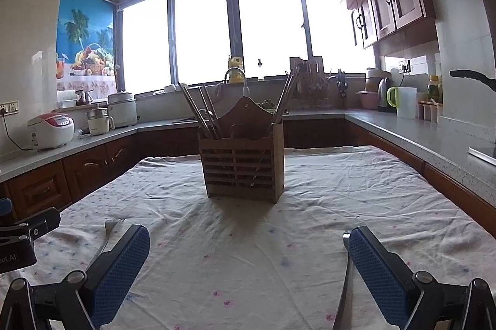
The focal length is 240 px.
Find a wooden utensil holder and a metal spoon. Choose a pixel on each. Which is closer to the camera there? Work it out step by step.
Wooden utensil holder: at (243, 168), depth: about 42.3 cm
Metal spoon: at (344, 308), depth: about 17.3 cm
Depths: 17.3 < 42.3
Closer: metal spoon
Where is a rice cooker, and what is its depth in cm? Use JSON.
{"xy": [49, 129], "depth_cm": 101.5}
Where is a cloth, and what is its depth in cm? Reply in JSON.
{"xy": [230, 306], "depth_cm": 19.5}
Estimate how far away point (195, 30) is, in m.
2.095
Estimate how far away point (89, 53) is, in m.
1.770
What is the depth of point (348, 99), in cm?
171.5
